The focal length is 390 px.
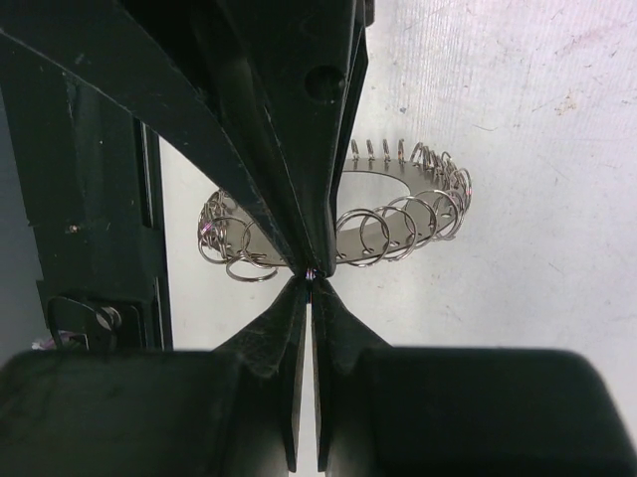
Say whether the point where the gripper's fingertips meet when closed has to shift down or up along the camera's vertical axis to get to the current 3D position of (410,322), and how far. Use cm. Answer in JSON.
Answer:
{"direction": "down", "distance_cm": 6.7}

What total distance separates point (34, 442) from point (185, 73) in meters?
0.060

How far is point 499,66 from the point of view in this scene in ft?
1.014

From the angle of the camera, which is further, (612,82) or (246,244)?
(612,82)

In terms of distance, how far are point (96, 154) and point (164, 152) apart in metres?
0.072

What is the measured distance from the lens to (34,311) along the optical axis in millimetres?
461

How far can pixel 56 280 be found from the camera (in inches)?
17.32

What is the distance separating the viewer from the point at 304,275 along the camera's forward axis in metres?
0.135

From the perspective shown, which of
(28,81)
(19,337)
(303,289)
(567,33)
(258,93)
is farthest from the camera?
(19,337)

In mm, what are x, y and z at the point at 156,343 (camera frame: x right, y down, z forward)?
(-184, 122, 449)

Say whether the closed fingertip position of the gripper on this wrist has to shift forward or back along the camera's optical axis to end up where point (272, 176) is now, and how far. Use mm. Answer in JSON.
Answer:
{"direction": "back", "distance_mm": 50}

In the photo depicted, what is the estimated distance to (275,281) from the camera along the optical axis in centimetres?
40.2

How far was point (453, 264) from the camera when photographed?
0.369 meters

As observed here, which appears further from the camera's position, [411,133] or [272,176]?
[411,133]

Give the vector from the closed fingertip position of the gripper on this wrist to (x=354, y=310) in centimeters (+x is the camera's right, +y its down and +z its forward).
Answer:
(4.2, 5.6, 25.1)

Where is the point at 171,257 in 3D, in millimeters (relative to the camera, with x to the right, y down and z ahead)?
(-152, 22, 411)

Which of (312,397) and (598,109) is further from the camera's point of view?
(312,397)

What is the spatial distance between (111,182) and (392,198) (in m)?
0.278

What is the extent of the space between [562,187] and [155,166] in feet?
1.221

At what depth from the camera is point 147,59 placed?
2.54 inches

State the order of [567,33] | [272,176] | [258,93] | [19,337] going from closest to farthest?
[258,93] < [272,176] < [567,33] < [19,337]

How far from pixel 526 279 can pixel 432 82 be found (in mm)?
200

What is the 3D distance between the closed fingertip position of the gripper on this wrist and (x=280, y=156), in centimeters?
6.8

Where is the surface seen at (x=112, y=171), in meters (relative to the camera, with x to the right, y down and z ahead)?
(-0.202, -0.066, 0.387)

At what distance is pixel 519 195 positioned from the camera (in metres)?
0.340

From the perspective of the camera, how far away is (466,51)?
30.9cm

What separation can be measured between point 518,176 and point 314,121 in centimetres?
30.6
